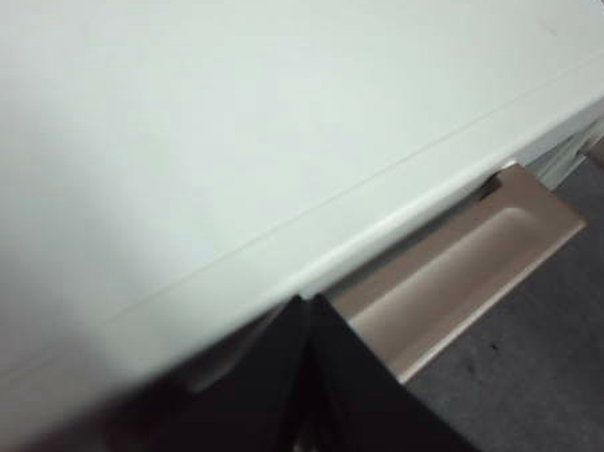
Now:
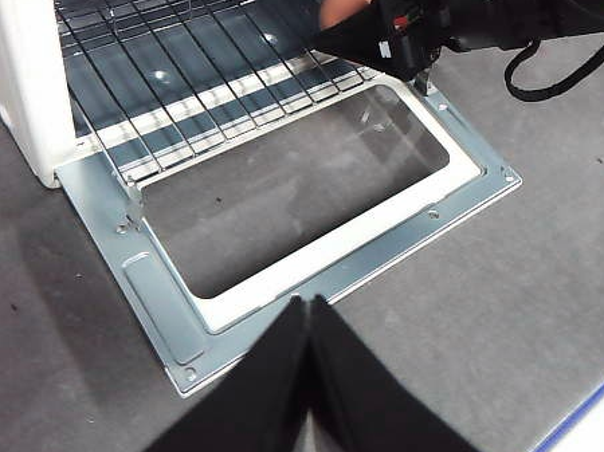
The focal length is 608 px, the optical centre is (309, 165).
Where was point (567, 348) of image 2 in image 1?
out of view
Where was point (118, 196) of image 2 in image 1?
out of view
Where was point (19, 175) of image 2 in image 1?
out of view
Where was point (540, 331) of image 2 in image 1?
out of view
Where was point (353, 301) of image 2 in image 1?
out of view
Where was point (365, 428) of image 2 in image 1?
on the gripper
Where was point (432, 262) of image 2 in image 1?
out of view
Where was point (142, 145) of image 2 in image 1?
out of view
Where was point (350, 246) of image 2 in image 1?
out of view
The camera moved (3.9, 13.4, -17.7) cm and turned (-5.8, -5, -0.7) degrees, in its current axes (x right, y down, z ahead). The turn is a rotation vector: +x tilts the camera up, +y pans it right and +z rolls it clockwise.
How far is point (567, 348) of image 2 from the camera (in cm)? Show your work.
Same point in image 1: out of view, so can't triangulate
Depth by eye ≈ 44.4 cm
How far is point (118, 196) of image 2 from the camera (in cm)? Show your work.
Same point in image 1: out of view, so can't triangulate
Depth by eye ≈ 38.6 cm
